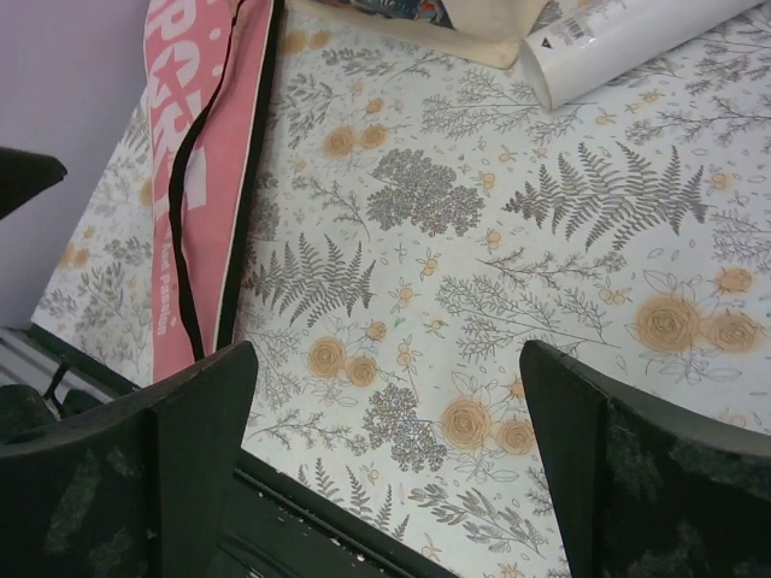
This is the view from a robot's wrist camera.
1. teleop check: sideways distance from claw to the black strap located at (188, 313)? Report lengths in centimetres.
left by 20.3 cm
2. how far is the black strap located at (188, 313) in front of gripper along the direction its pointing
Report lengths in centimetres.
approx. 21.4 cm
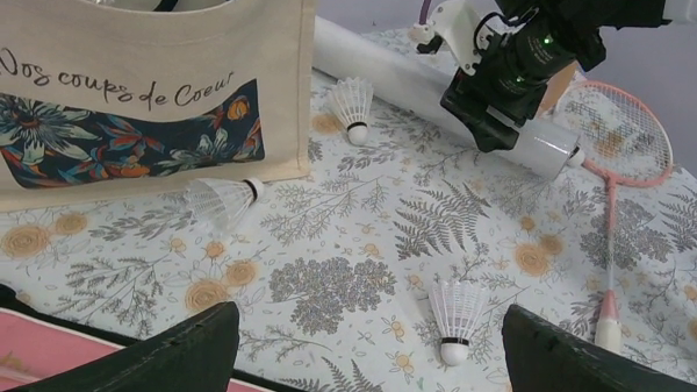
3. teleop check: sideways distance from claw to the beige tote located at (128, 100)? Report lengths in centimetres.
left by 18.7 cm
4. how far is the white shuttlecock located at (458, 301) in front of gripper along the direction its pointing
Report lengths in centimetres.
approx. 16.6 cm
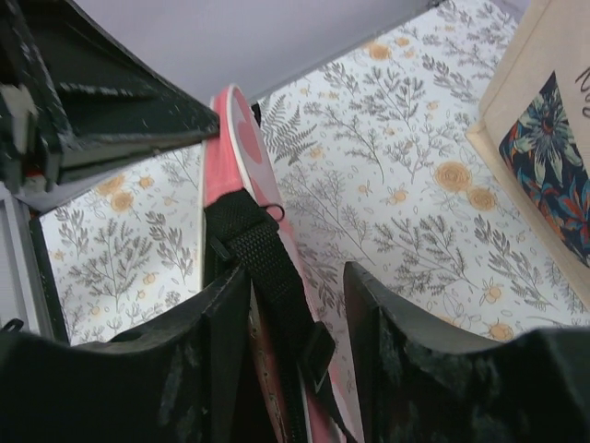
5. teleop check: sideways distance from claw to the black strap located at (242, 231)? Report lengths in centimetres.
left by 2.1 cm
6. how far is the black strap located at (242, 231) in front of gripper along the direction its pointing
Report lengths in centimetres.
approx. 1.2 cm
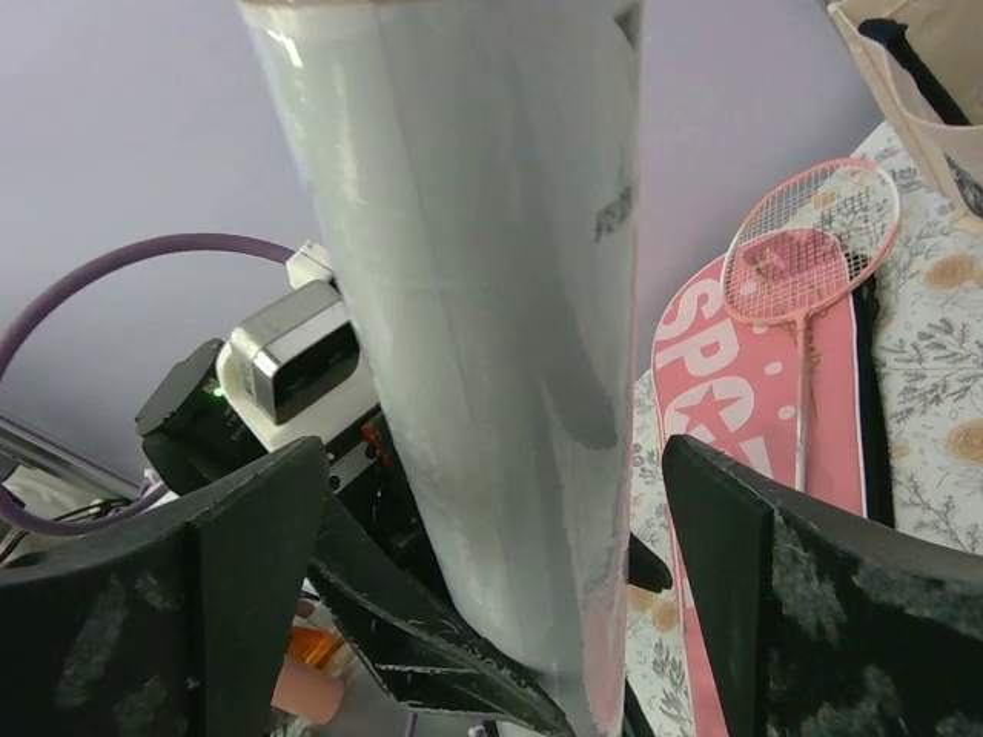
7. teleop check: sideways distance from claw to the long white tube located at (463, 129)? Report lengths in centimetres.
left by 0.3 cm
